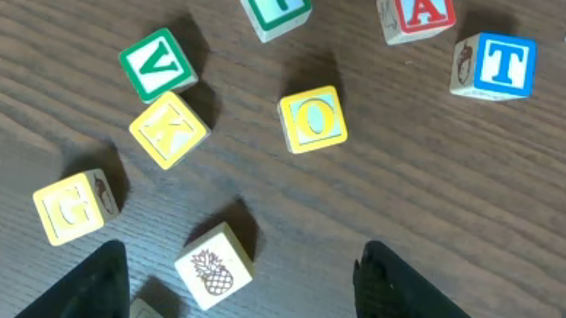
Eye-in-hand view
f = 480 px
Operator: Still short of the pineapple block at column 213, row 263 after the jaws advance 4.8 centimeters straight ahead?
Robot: Yes.
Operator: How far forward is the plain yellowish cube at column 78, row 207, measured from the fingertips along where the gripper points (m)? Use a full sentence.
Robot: The forward distance from the fingertips along the gripper's pointing direction to the plain yellowish cube at column 78, row 207 is 0.124 meters.
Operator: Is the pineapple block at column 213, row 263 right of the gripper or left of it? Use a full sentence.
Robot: In the photo, the pineapple block at column 213, row 263 is found to the left of the gripper.
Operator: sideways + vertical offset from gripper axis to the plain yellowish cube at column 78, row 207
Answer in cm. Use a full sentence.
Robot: Aligning the claw with the plain yellowish cube at column 78, row 207 in the gripper's frame takes 8.2 centimeters left and 8.4 centimeters down.
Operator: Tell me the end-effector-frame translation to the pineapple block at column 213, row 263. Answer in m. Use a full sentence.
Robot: Measured from the fingertips in the tool frame, the pineapple block at column 213, row 263 lies 0.012 meters left, 0.107 meters down and 0.109 meters forward.
